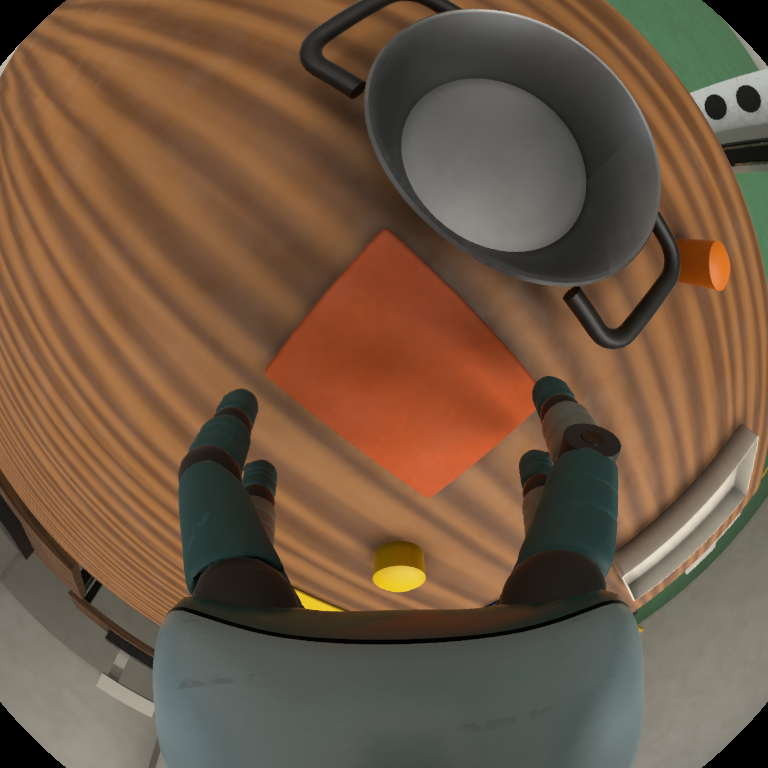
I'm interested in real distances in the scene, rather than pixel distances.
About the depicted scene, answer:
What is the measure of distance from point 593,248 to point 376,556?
24.1cm

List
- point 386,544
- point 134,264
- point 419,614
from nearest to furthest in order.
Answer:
1. point 419,614
2. point 134,264
3. point 386,544

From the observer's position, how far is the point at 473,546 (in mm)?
213

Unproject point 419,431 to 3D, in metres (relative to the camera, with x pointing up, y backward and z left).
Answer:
(-0.026, -0.165, -0.020)

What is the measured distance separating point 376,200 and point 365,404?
0.10 meters

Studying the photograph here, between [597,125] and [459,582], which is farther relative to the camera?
[459,582]

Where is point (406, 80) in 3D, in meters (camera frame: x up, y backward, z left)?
(0.130, -0.081, -0.010)

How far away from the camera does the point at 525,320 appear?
14.7cm

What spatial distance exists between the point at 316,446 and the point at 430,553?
13.2cm

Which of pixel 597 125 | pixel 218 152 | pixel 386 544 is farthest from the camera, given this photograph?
pixel 386 544

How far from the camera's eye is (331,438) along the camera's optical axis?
0.573ft

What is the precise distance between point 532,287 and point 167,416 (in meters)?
0.24

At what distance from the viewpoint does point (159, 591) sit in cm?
29.7

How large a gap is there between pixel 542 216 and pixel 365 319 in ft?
0.35

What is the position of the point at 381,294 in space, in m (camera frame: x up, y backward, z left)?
(0.042, -0.138, 0.001)

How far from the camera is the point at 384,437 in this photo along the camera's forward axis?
16.7 cm

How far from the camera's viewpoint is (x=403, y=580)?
7.42 inches

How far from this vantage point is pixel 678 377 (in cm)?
15.5

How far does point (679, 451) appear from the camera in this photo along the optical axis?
0.18 metres

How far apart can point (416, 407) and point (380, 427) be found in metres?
0.02

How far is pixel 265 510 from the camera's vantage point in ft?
0.34

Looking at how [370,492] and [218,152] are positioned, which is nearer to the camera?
[218,152]

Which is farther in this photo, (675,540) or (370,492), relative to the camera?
(675,540)
